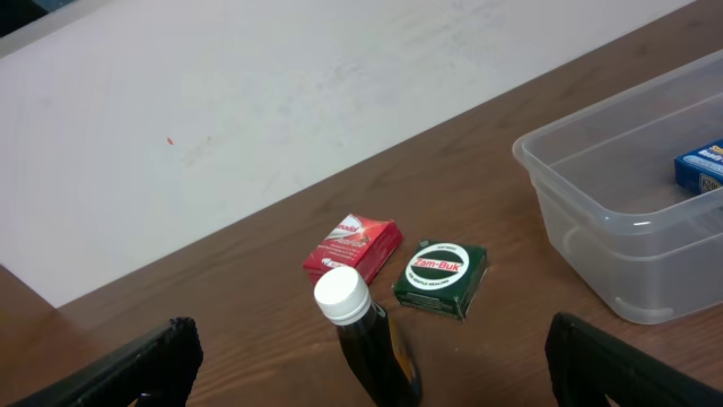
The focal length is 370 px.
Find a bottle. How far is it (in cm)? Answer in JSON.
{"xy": [380, 361], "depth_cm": 22.3}
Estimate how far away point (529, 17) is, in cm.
58.1
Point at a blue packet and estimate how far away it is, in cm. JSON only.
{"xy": [698, 164], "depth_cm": 28.1}
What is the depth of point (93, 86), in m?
0.535
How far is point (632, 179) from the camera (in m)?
0.323
